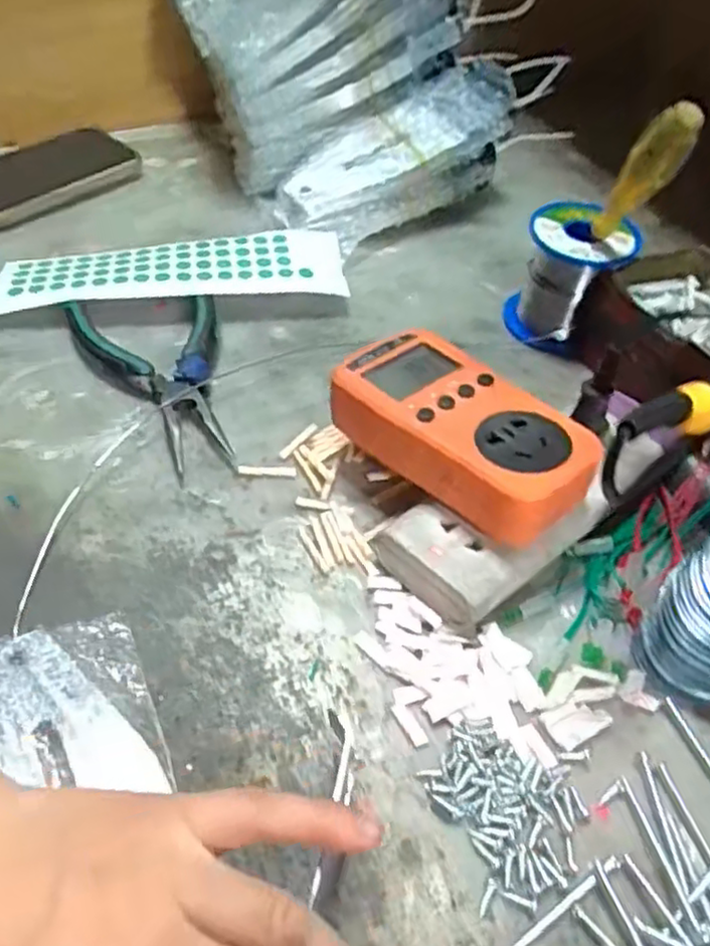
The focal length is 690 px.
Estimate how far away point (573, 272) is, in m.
0.41
